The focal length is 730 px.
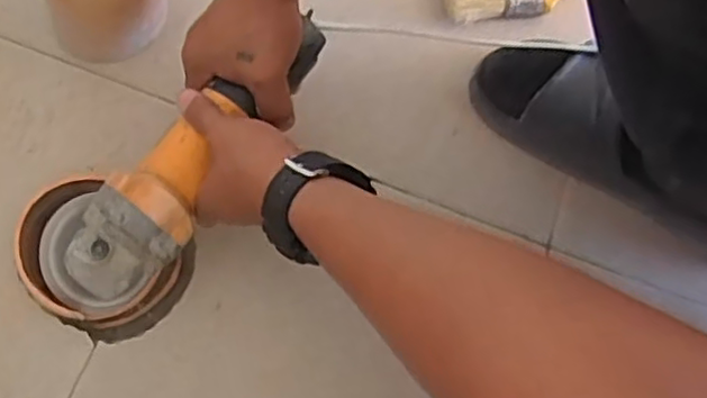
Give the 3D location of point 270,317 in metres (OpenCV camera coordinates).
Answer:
(-0.068, 0.093, 0.573)

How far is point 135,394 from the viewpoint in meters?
0.538

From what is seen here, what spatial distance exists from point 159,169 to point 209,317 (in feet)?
0.440

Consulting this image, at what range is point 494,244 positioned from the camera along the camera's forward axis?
1.150 ft

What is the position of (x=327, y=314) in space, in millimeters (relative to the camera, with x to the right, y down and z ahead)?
(-24, 89, 579)

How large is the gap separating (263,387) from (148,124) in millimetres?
238

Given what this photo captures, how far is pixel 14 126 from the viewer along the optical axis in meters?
0.577

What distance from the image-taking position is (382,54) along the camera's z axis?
0.687 metres

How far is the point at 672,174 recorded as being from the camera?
1.850 ft

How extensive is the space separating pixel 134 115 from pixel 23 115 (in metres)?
0.097

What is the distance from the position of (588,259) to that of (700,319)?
88 mm

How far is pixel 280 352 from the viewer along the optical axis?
569 millimetres

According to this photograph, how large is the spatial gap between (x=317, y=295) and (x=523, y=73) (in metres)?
0.251

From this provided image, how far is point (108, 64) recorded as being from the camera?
0.617 m

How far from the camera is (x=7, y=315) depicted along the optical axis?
528mm

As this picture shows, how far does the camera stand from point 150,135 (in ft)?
1.981

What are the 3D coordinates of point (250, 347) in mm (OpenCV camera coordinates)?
(-83, 116, 567)
